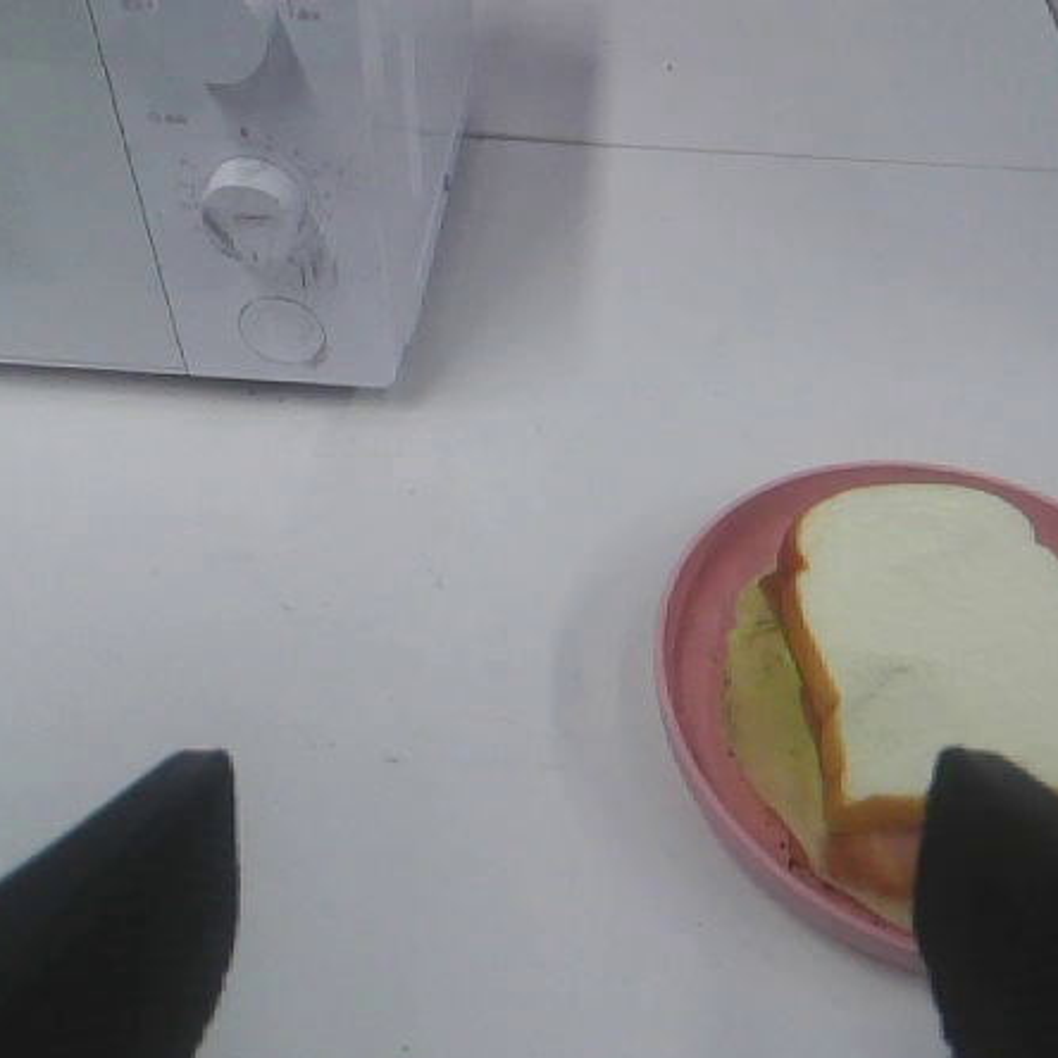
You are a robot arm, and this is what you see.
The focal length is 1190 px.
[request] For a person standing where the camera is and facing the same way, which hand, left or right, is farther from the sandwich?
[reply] Left
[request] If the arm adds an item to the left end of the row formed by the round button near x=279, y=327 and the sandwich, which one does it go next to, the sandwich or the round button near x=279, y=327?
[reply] The round button
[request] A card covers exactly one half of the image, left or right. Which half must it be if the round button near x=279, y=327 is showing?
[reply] Right
